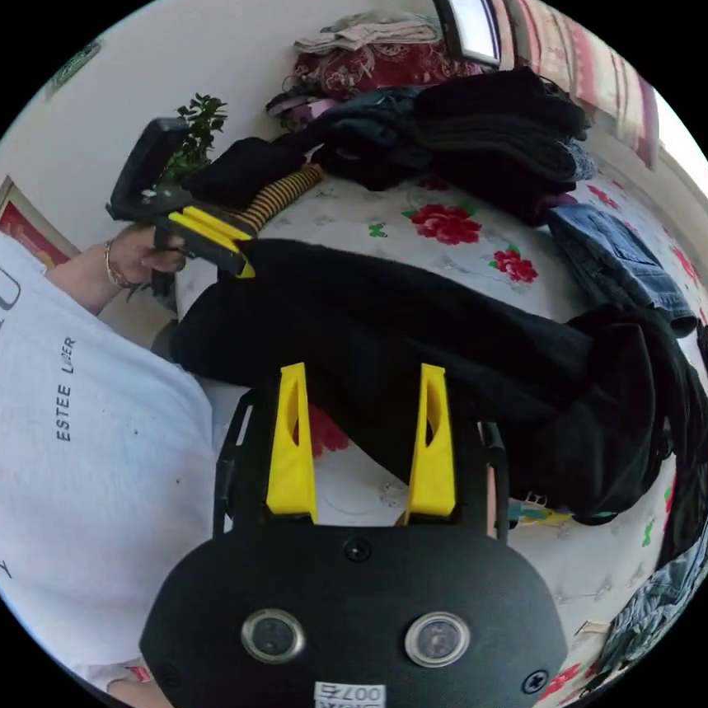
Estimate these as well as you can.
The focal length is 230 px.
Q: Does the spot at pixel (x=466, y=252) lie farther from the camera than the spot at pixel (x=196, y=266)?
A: no
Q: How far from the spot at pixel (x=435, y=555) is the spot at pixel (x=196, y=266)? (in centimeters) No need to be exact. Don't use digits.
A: seventy-nine centimetres
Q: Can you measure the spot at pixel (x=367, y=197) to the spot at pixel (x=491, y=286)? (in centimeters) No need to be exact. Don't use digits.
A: forty-two centimetres
